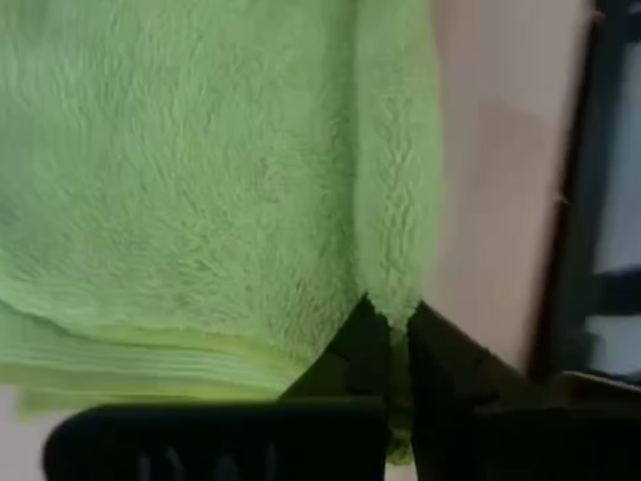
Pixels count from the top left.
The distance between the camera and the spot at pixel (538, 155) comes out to 18.2 centimetres.
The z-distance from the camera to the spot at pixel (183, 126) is 14.0 centimetres.
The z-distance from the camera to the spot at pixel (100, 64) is 13.8 centimetres.
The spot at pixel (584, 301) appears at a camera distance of 17.9 centimetres.
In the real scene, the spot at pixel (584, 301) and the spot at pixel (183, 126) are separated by 17.4 centimetres, point to point.
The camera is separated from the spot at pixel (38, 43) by 13.5 centimetres.
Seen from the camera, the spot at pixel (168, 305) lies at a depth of 13.4 centimetres.
